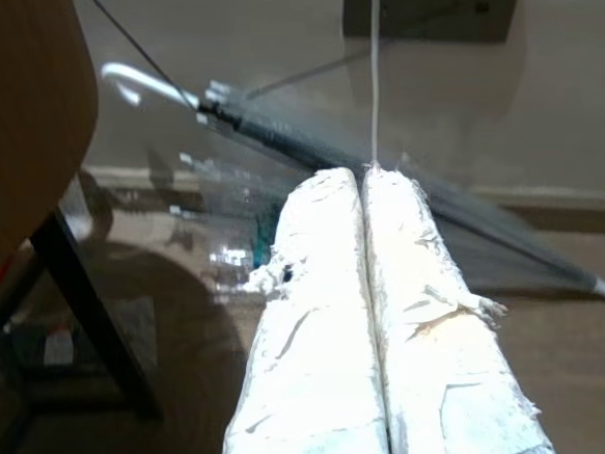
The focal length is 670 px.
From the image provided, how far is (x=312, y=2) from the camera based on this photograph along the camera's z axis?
0.66 m

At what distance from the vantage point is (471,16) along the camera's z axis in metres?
0.66

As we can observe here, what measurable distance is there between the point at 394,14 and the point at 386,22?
1.4 cm

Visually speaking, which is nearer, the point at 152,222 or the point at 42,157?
the point at 42,157

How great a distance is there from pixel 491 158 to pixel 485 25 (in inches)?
8.39

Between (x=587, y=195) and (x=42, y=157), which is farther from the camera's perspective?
(x=587, y=195)

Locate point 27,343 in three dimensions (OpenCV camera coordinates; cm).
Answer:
(-33.8, 14.3, 81.3)

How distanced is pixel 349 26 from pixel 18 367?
55.1cm

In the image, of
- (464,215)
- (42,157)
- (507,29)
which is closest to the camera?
(42,157)

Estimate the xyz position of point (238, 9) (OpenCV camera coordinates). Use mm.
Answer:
(-66, -221, 679)

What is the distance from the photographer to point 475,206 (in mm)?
842

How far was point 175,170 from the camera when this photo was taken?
907mm

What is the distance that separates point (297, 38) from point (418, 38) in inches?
5.01

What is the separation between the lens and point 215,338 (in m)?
0.83

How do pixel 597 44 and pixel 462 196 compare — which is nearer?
pixel 597 44

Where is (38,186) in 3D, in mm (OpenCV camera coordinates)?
(-158, -24, 398)

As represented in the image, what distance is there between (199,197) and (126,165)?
0.11 m

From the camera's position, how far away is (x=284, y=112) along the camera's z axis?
2.584 ft

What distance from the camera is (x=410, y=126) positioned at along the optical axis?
2.647 ft

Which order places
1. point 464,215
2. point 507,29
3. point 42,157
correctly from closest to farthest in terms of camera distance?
1. point 42,157
2. point 507,29
3. point 464,215

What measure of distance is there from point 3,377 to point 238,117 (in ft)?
1.39

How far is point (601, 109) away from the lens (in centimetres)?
75.6

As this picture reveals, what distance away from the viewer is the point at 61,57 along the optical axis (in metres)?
0.41
